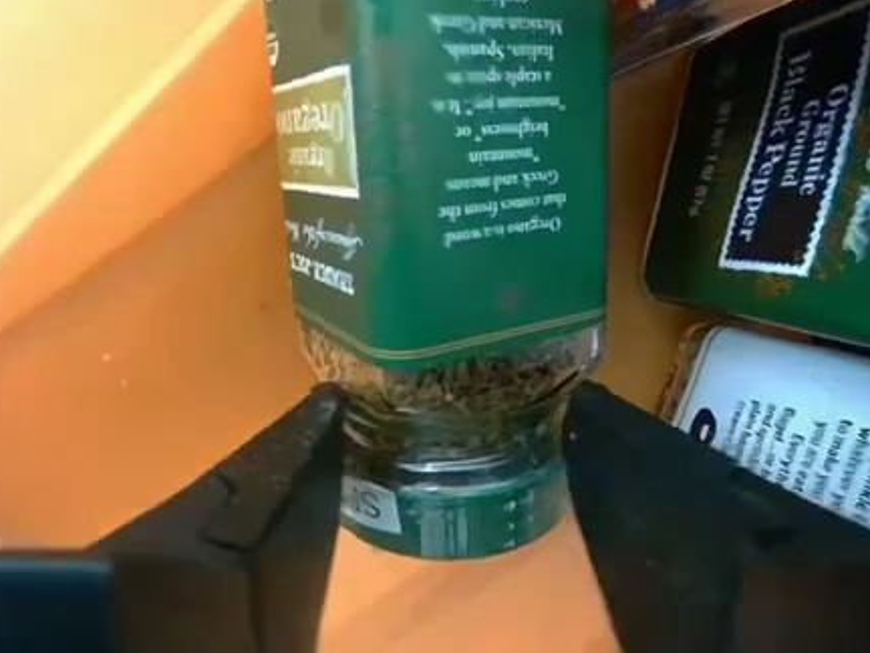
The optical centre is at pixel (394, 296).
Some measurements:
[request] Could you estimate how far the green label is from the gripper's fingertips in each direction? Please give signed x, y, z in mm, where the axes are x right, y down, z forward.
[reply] (-6, -35, -29)
